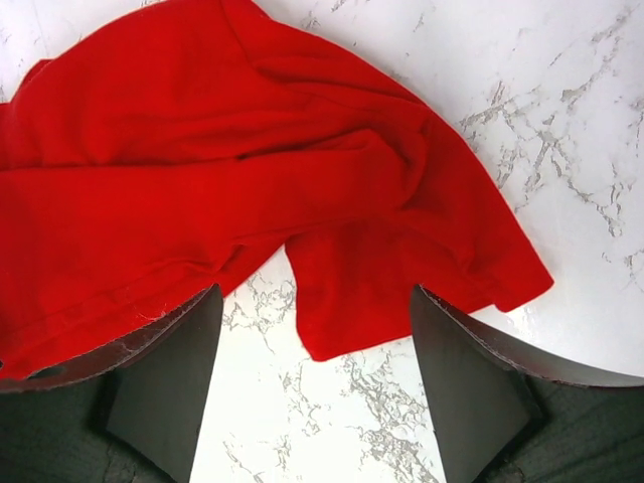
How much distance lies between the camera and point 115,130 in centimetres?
21.8

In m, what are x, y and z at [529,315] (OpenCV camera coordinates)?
(0.102, 0.035, 0.189)

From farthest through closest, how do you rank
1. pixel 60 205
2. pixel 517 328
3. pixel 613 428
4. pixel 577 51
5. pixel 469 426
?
pixel 60 205 > pixel 517 328 > pixel 577 51 > pixel 469 426 > pixel 613 428

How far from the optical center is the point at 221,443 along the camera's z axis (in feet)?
0.845

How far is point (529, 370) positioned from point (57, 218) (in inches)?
10.63

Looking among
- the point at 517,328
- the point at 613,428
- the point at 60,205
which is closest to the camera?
the point at 613,428

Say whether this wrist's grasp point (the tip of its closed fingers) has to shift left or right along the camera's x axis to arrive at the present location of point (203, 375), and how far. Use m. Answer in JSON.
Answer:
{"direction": "left", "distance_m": 0.035}

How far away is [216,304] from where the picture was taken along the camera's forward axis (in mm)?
141

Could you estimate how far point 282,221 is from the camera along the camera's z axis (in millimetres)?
208

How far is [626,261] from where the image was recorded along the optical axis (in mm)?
174

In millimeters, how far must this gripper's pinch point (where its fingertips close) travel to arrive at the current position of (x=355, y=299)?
65

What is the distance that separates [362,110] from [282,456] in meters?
0.210

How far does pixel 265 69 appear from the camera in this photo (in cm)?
19.2

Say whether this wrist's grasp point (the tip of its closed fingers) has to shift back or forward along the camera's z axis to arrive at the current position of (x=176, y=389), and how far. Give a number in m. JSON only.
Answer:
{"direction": "back", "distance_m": 0.048}

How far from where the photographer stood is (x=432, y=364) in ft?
0.395

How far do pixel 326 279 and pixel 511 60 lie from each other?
136 mm

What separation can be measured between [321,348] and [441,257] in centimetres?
8.3

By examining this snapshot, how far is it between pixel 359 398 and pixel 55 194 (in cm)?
22.1

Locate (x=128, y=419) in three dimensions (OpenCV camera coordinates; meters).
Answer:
(-0.038, 0.035, 0.076)

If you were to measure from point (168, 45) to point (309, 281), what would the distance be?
0.140 metres

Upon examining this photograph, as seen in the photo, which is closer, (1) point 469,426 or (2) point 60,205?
(1) point 469,426

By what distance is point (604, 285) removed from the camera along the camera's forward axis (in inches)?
6.99

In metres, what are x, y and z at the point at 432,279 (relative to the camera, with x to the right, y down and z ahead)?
(0.056, 0.018, 0.198)

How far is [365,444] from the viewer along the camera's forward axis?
8.90 inches

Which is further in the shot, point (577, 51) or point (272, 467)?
point (272, 467)

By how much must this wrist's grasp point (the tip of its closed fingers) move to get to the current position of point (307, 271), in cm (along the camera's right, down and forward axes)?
(-0.5, -0.5, 6.4)
